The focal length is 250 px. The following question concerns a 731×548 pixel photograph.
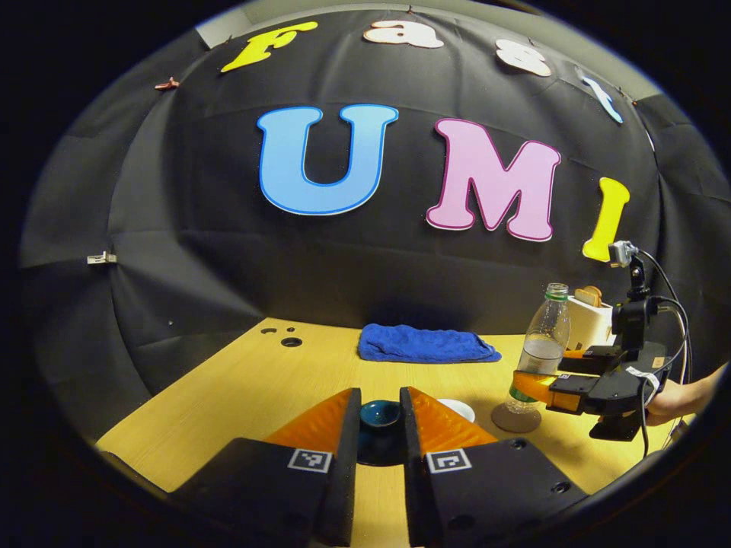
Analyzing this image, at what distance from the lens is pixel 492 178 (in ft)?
1.548

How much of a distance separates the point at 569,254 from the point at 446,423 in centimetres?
70.0

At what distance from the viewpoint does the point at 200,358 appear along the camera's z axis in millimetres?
509

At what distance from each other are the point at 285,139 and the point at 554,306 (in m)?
0.617

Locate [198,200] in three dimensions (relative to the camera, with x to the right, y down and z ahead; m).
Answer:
(-0.450, -0.224, 0.508)

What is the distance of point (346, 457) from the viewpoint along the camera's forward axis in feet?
0.209

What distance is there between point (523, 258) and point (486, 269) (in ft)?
0.370

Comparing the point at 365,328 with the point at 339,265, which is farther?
the point at 365,328

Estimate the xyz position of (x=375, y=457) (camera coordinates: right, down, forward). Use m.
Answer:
(0.004, 0.096, 0.082)

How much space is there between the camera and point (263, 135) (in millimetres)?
449

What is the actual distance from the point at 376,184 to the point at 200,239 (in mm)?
494

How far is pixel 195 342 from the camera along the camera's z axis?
56.1 centimetres

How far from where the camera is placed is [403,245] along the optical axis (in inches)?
21.48

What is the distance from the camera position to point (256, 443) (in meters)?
0.061

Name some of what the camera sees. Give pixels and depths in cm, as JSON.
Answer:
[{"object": "teacup lid", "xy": [380, 415], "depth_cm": 11.0}, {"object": "worktop", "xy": [245, 388], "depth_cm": 34.4}]

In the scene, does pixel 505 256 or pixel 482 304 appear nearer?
pixel 505 256

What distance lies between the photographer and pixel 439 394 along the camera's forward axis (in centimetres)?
37.8

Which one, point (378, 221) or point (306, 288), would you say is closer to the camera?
point (378, 221)
